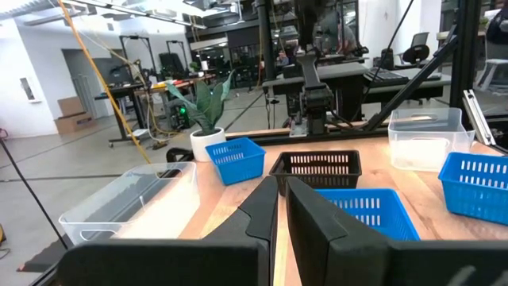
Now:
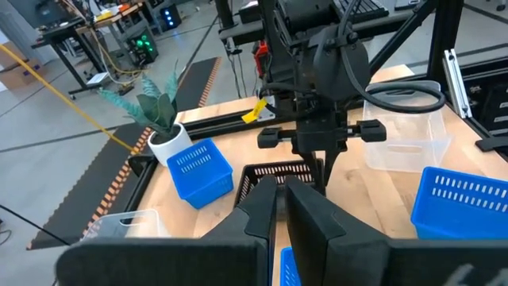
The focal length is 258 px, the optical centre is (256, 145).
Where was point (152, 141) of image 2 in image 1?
[194, 135]
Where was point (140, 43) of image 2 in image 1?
[182, 110]
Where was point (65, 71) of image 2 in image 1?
[110, 125]
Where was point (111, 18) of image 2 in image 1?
[165, 87]
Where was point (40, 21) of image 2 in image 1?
[111, 80]
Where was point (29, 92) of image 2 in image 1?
[75, 137]
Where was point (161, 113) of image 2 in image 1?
[211, 107]
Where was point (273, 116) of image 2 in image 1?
[305, 134]
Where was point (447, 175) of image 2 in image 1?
[473, 159]
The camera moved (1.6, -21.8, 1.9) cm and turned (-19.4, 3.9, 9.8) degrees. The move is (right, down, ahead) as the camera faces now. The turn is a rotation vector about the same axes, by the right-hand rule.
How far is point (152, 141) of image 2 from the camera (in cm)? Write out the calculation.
Match in image 1: (194, 135)
Lens distortion: small
Without the rotation = (194, 135) rotated by (19.4, -3.9, -9.8) degrees = (161, 56)
Shift in y = 56 - 141 = -85 px
Pixels from centre = 56 - 145 = -89 px
Depth = (focal length * move down - pixels from centre * move ahead) / shift = (258 * (-21.8) - (-89) * 1.9) / (-85) = (-5624.4 - (-169.1)) / (-85) = -5455.3 / (-85) = 64.2 cm
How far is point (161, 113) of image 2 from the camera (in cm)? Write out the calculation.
Match in image 1: (211, 107)
Lens distortion: small
Without the rotation = (211, 107) rotated by (19.4, -3.9, -9.8) degrees = (172, 20)
Shift in y = 20 - 113 = -93 px
Pixels from centre = 20 - 145 = -125 px
Depth = (focal length * move down - pixels from centre * move ahead) / shift = (258 * (-21.8) - (-125) * 1.9) / (-93) = (-5624.4 - (-237.5)) / (-93) = -5386.9 / (-93) = 57.9 cm
